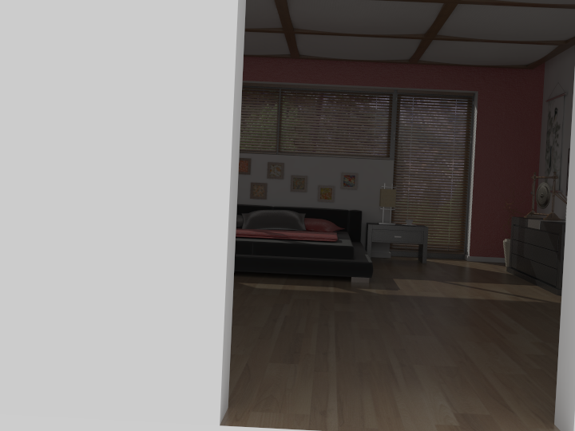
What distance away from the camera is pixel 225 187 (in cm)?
240

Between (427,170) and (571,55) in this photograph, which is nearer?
(571,55)

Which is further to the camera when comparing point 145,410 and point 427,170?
point 427,170

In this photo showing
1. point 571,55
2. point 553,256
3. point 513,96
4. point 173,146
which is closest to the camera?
point 173,146

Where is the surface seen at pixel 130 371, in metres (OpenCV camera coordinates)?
(-0.53, 0.53, 2.45)

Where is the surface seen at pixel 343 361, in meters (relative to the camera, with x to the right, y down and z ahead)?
(0.27, 0.70, 3.38)

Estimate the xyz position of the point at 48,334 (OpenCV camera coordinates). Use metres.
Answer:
(-0.81, 0.41, 2.46)

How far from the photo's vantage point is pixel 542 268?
6466mm

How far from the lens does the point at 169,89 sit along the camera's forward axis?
2.40 meters

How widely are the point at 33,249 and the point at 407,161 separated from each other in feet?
22.7

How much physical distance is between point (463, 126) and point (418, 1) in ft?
11.2

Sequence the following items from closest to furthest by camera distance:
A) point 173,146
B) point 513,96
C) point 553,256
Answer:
point 173,146, point 553,256, point 513,96

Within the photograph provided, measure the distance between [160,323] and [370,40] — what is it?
539 cm

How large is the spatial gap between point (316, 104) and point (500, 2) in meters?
3.64

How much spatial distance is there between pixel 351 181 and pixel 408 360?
5.31 metres

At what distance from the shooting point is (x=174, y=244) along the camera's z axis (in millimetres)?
2419

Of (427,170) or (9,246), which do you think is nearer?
(9,246)

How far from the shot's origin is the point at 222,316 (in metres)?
2.42

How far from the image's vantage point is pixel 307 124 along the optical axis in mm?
8938

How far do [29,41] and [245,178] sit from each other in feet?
20.7

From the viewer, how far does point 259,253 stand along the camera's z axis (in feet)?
21.1

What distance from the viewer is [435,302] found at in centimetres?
529

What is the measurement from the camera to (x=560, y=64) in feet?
26.1
